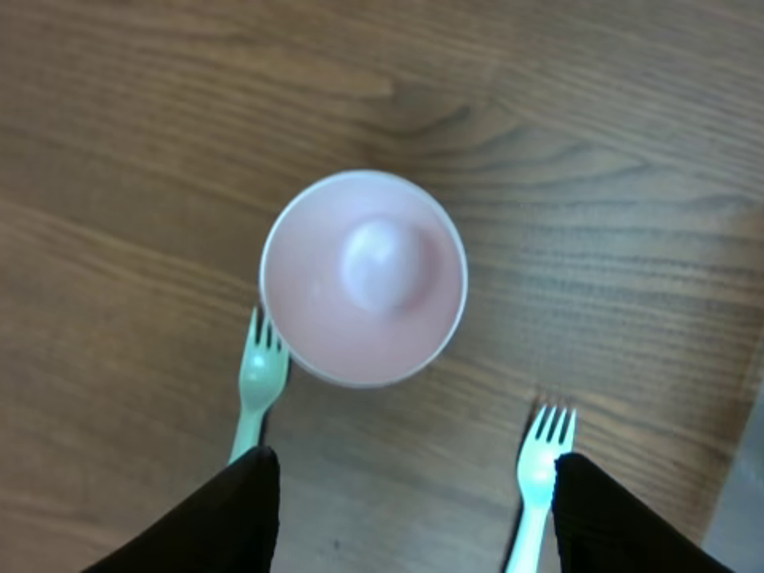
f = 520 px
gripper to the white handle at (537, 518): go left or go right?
right

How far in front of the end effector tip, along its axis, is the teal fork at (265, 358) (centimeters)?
15.8 centimeters

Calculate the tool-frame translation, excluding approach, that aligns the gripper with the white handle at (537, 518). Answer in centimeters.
right: 6.2 centimeters; down: 15.4 centimeters

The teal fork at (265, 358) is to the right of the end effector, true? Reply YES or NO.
NO

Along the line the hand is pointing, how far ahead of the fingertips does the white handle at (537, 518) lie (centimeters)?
11.9 centimeters

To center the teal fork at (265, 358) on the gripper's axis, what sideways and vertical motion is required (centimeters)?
left: 8.2 centimeters; down: 8.2 centimeters

